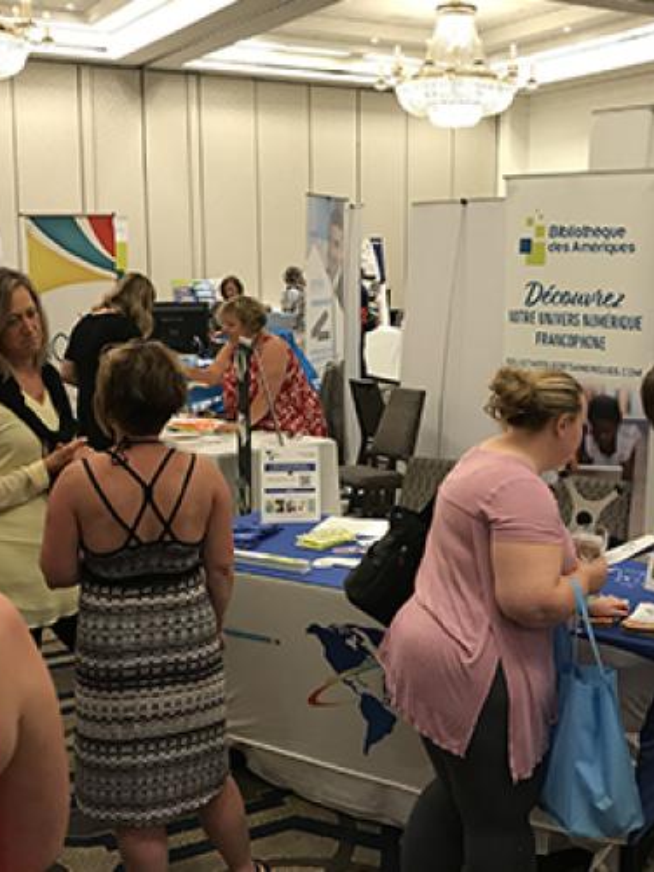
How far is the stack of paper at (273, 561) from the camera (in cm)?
318.8
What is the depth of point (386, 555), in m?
2.455
